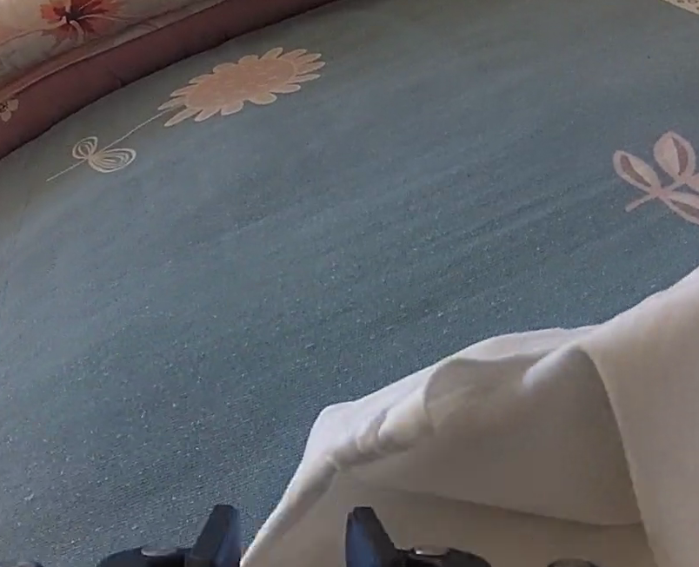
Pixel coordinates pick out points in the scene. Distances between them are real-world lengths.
The distance separating point (x=337, y=278) and point (x=540, y=167) is roughly 123 mm.
The distance separating point (x=143, y=341) and point (x=666, y=195) is roughly 258 mm.
The distance separating point (x=502, y=305) and point (x=490, y=26) is roughly 328 mm.
How much farther point (x=490, y=26) is than point (x=502, y=305) from the camera: 238 mm.
Comparing point (x=666, y=195) with point (x=655, y=365), the object at greater depth is point (x=666, y=195).
The depth of point (x=143, y=341) is 297 mm.
Point (x=337, y=278) is at a depth of 294 mm.
